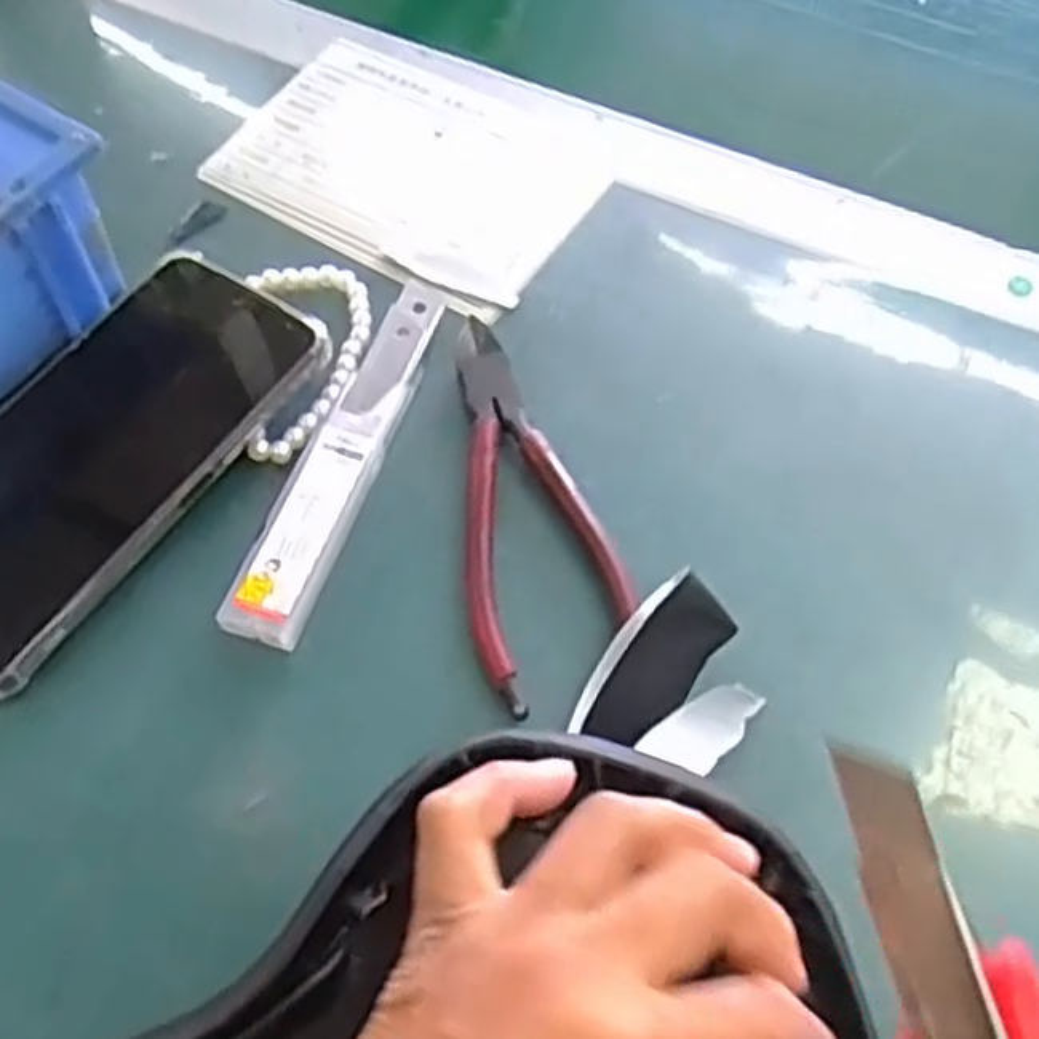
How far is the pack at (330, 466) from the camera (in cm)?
38.8
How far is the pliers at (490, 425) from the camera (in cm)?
38.1
